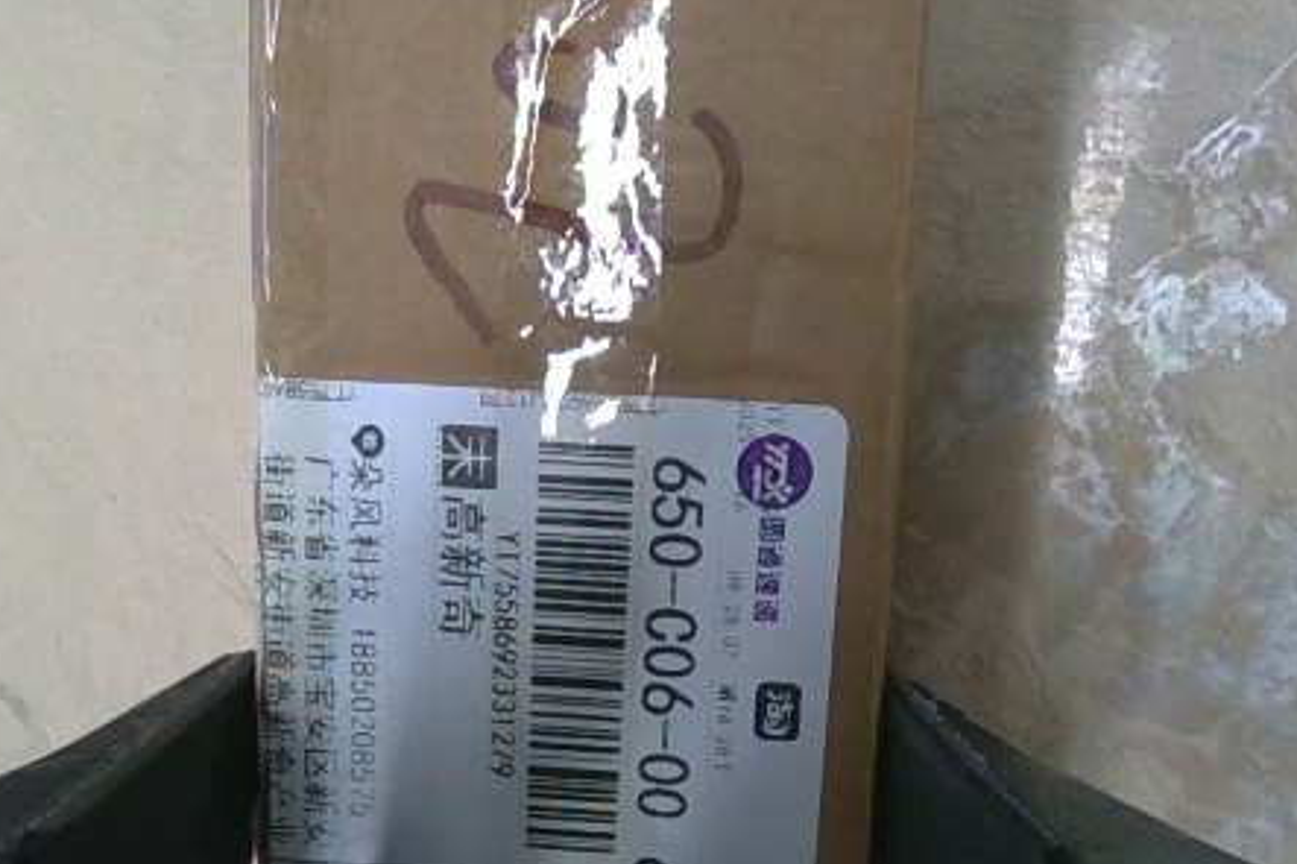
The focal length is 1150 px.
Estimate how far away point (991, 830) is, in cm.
9.5
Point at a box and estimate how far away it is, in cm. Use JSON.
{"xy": [587, 51], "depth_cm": 11.7}
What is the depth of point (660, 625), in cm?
12.3
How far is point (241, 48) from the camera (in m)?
0.242
